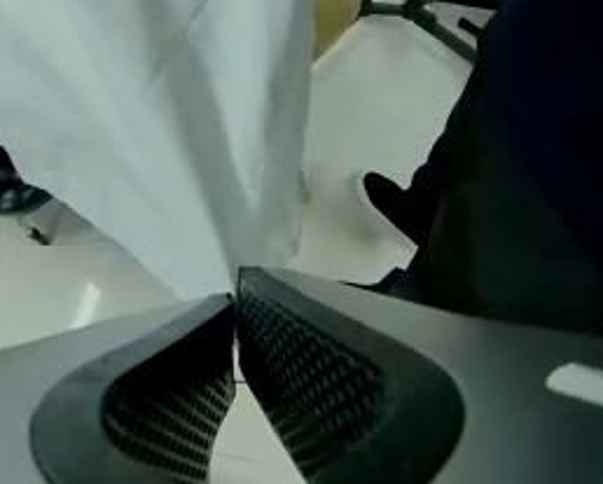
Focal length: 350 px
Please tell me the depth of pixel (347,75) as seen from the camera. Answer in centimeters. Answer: 114.3 centimeters
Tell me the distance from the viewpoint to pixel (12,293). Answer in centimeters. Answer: 89.8 centimeters
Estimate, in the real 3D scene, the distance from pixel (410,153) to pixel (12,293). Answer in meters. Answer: 1.303 meters
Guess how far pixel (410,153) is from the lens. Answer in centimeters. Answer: 111.0 centimeters
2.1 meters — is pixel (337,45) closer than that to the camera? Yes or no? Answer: Yes
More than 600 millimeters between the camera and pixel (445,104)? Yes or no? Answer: Yes
